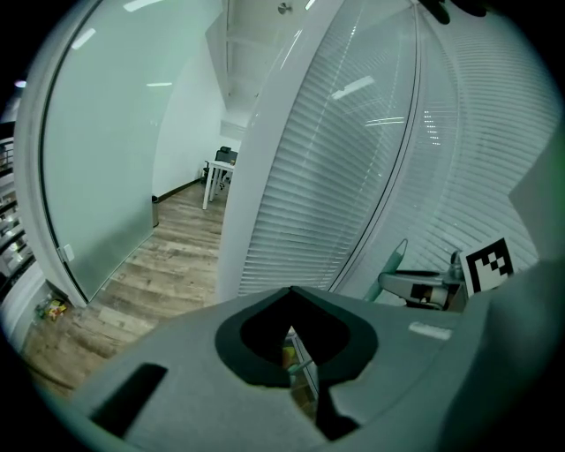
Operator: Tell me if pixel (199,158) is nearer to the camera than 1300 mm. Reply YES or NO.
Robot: NO
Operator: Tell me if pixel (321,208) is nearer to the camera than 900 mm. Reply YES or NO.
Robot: YES
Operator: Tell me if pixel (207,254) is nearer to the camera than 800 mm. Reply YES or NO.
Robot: NO
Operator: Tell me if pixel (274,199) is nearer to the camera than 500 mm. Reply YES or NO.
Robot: YES
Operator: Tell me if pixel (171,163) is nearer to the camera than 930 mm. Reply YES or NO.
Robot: NO
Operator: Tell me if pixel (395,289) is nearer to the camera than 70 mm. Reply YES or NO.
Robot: NO
